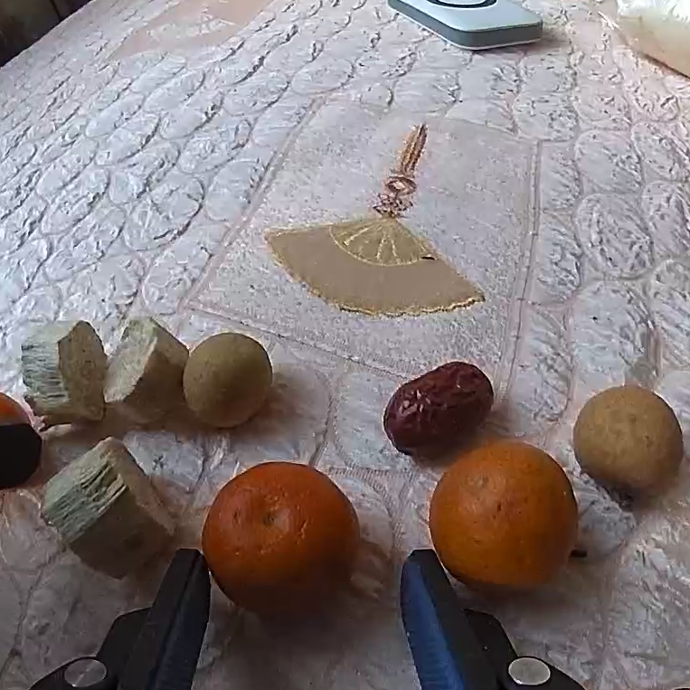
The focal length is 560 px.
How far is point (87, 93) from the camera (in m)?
0.293
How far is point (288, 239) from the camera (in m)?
0.186
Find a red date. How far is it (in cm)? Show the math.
Position in the image: (439, 406)
Edges: (387, 438), (492, 385)
Size in pixels = sqrt((492 - 387)**2 + (438 - 385)**2) = 118 px
Real size ~ 2.9 cm
Depth = focal length * real size / size in pixels = 560 * 2.9 / 118 = 13.8 cm
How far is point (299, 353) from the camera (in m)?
0.162
